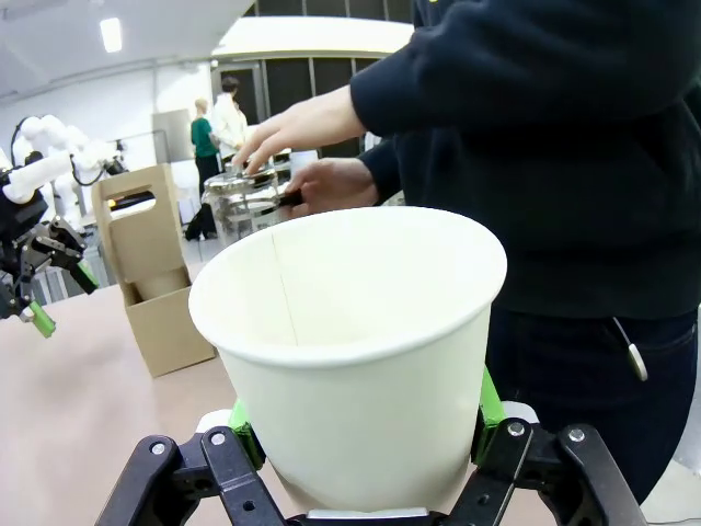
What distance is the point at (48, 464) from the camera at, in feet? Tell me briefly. Depth: 0.9 feet.
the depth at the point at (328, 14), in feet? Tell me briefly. I'd say 18.4 feet.
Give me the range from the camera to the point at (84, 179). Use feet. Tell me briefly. The depth is 6.0 feet.
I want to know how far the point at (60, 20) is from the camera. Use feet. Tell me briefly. 7.6 feet or so.
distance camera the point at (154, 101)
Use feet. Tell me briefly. About 16.7 feet from the camera.
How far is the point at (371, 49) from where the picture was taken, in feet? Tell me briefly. It's roughly 20.2 feet from the lens.
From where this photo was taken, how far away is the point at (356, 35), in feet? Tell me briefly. The depth is 19.6 feet.
